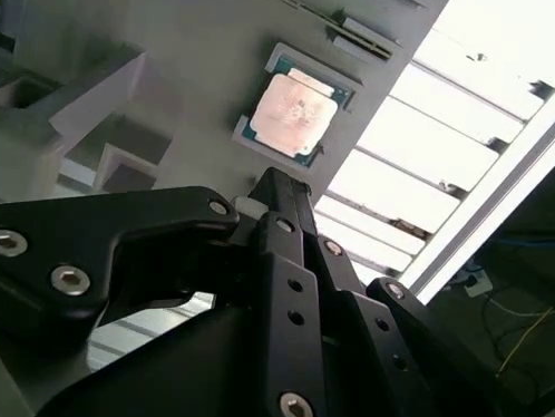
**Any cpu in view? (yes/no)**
Yes

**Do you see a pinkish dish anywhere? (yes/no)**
No

